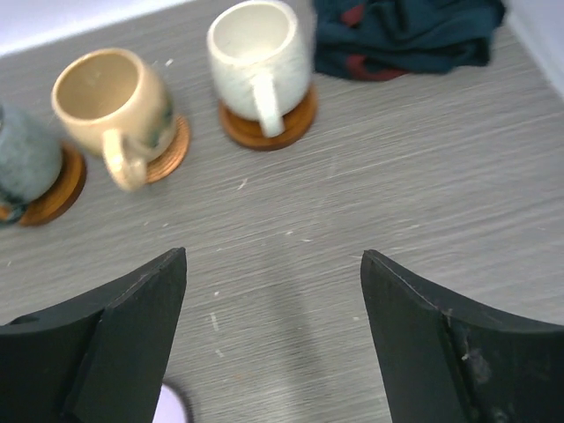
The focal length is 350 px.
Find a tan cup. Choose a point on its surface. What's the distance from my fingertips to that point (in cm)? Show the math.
Where the fingertips would meet: at (272, 257), depth ≈ 14.9 cm
Tan cup: at (110, 100), depth ≈ 34.4 cm
Ahead = object depth - fingertip depth = 34.4 - 14.9 = 19.5 cm
Right of the fingertips ≈ -16.5 cm
Down from the fingertips ≈ -13.3 cm
Distance = √(ahead² + right² + down²) = √(19.5² + (-16.5)² + (-13.3)²) = 28.8 cm
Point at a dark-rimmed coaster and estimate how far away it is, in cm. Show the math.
Position in the image: (169, 160)
Opposite edges: (153, 183), (188, 124)
Span in the image = √((188 - 153)² + (183 - 124)²) = 69 px
True span ≈ 7.8 cm
Distance from the camera = focal length × true span / span in the image = 350 × 7.8 / 69 = 39.6 cm
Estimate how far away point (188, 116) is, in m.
0.398
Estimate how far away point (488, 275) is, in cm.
28.5
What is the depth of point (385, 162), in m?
0.339
